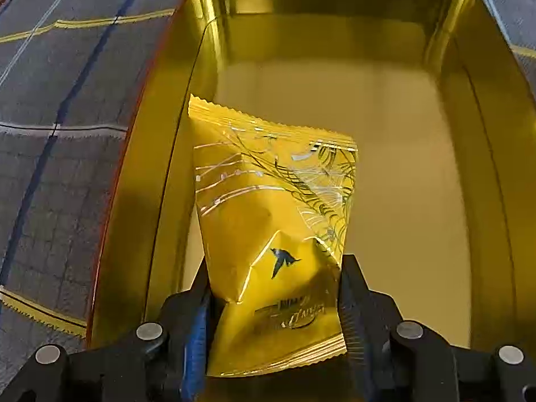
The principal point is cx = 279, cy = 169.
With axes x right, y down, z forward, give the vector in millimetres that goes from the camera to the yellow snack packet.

[-1, 6, 97]

